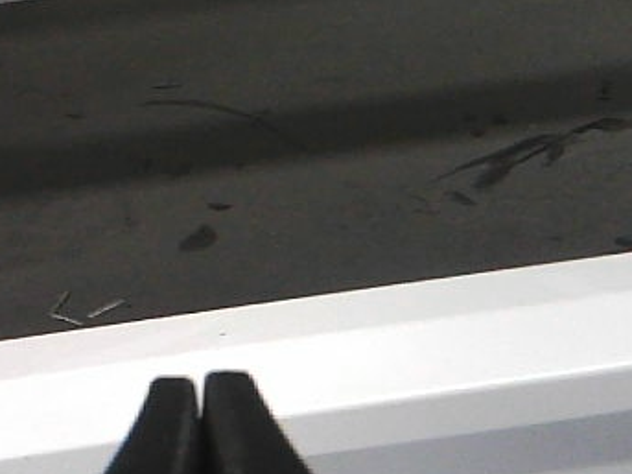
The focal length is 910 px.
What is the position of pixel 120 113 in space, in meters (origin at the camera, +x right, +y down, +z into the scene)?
(-0.136, -0.087, 0.624)

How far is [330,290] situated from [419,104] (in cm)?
23.2

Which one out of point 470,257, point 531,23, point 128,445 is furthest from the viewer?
point 531,23

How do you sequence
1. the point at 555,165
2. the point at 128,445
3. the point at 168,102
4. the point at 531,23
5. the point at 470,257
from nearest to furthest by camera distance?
the point at 128,445 < the point at 470,257 < the point at 555,165 < the point at 168,102 < the point at 531,23

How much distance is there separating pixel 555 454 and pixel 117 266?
20.8 centimetres

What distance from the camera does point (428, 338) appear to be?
33.6 cm

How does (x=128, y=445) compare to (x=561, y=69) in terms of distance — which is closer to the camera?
(x=128, y=445)

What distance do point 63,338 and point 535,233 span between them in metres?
0.223

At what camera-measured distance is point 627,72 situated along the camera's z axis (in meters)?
0.621

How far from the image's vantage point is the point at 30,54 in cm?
77.0

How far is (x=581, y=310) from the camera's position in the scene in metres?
0.348

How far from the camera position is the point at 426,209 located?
464mm

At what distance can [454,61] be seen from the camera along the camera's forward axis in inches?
26.49

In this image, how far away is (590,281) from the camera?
361 millimetres

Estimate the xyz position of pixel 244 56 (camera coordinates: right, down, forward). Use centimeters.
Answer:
(-5.7, -14.4, 72.1)

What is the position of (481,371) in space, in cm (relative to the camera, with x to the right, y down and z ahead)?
(5.6, 4.6, 32.5)

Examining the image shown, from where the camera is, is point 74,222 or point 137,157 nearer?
point 74,222

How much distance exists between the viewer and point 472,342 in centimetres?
33.5

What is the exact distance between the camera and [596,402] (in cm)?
33.6

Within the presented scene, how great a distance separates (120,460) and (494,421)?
0.839ft

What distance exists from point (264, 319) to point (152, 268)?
100 millimetres

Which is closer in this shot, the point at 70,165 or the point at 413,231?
the point at 413,231

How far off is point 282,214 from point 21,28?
1.668 ft
